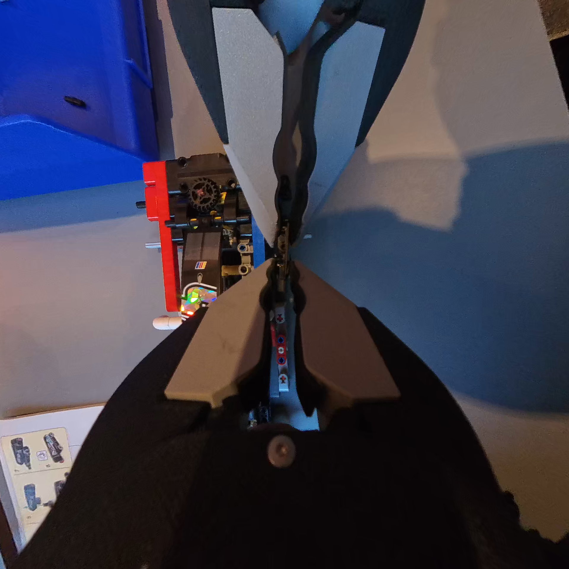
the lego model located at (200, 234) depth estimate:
14.7 centimetres
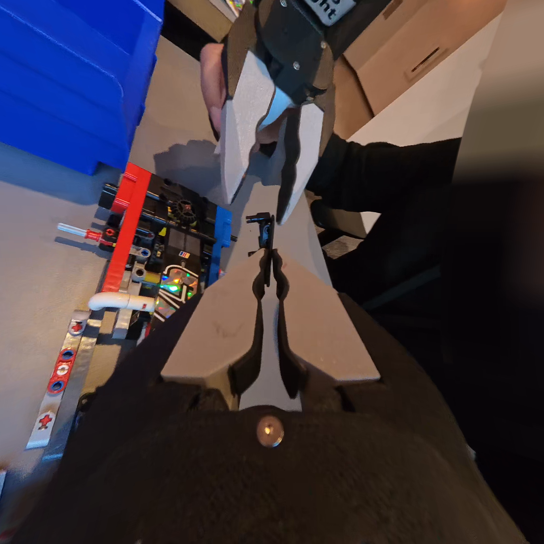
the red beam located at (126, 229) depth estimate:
15.1 centimetres
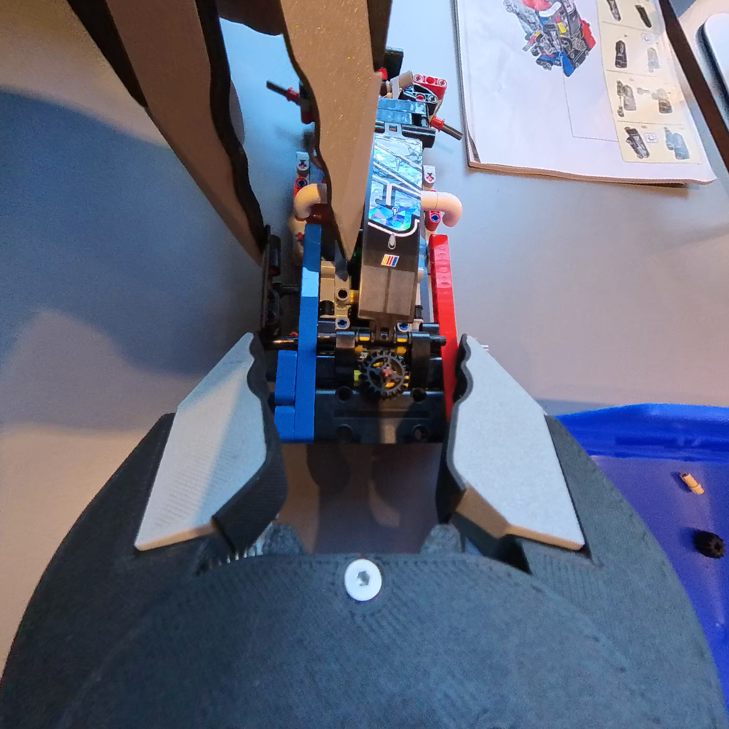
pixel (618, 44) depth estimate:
26.9 centimetres
